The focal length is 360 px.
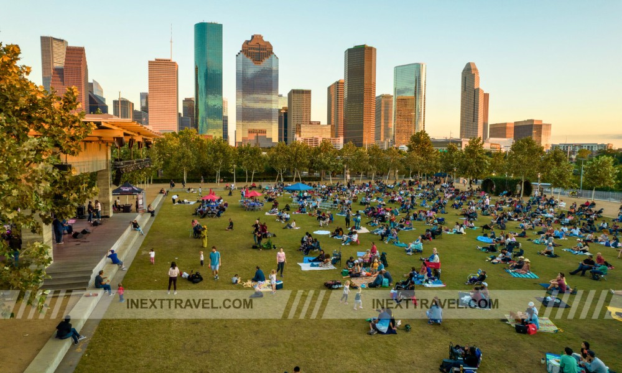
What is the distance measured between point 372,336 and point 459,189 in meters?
48.9

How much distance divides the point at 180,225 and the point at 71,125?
17932mm

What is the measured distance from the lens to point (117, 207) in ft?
94.4

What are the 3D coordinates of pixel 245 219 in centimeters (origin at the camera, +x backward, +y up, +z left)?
(-2852, -266, 525)

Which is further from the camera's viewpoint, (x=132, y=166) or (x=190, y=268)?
(x=132, y=166)

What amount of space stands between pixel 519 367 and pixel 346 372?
168 inches

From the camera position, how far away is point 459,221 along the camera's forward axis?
2909 cm

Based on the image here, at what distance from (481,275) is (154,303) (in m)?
12.3

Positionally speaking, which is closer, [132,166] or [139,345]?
[139,345]

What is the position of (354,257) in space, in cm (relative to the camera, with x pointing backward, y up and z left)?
(-1823, -364, -224)

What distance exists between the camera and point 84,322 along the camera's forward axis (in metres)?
10.7

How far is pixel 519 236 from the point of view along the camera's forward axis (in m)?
23.6

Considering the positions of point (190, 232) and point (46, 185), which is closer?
point (46, 185)

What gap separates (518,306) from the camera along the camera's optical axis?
40.2 feet

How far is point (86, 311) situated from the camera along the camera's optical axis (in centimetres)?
1112

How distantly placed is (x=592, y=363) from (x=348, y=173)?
230ft

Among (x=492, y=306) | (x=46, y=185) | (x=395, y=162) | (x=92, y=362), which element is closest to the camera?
(x=46, y=185)

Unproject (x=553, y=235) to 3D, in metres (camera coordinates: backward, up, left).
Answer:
(-23.02, -3.15, -15.65)

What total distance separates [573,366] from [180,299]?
11368 millimetres

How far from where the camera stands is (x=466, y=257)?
1844 centimetres

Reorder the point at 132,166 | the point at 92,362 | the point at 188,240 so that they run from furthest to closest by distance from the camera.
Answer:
the point at 132,166
the point at 188,240
the point at 92,362

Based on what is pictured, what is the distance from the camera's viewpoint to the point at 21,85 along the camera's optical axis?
771 centimetres

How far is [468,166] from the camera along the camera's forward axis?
56.7 meters
